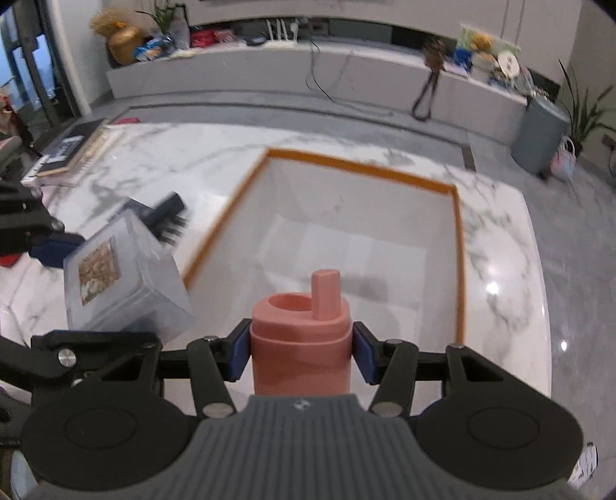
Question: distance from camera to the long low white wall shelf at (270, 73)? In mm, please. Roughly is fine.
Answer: ~1458 mm

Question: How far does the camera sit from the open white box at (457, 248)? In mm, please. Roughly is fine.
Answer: ~225 mm

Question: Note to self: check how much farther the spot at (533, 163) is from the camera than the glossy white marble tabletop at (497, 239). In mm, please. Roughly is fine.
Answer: ~721 mm

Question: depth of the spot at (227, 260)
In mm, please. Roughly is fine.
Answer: ~276 mm

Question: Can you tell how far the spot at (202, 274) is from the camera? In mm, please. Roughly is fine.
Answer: ~233 mm

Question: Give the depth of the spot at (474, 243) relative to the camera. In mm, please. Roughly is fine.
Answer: ~365 mm

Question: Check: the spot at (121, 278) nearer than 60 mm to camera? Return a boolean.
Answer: false

